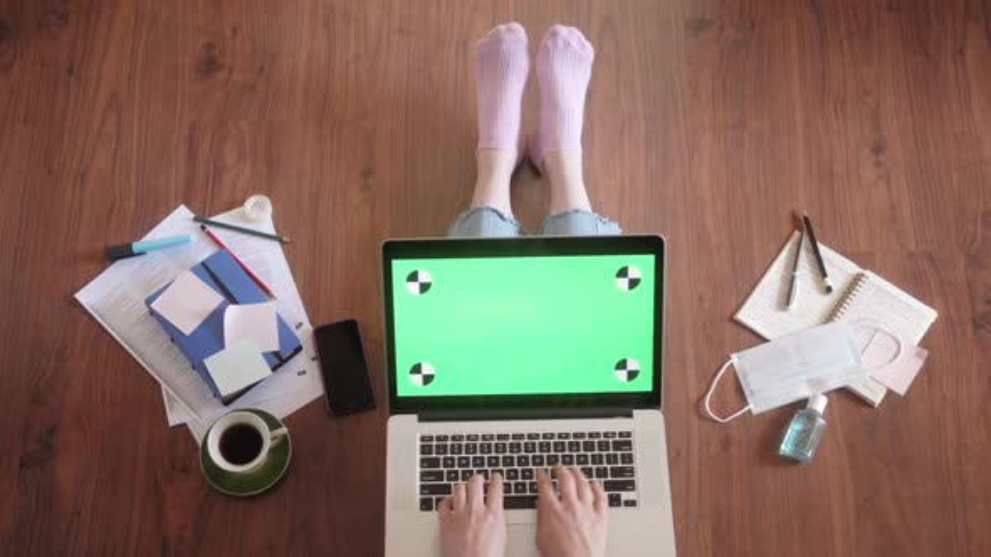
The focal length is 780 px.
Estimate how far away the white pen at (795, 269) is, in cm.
120.8
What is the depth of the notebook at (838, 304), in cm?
121.3
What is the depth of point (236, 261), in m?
1.20
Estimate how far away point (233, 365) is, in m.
1.12
